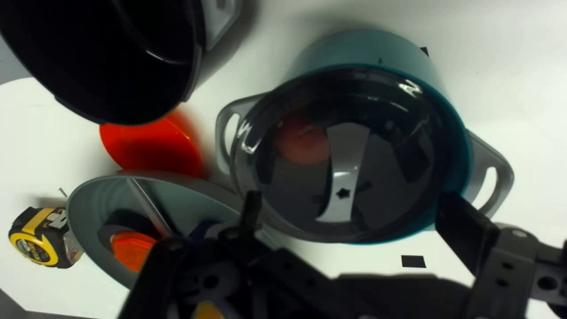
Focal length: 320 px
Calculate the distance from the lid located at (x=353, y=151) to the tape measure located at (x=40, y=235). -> about 36.8 cm
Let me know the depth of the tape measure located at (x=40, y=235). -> about 35.2 cm
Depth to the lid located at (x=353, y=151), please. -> about 15.0 cm
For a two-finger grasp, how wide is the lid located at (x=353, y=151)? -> about 11.3 cm
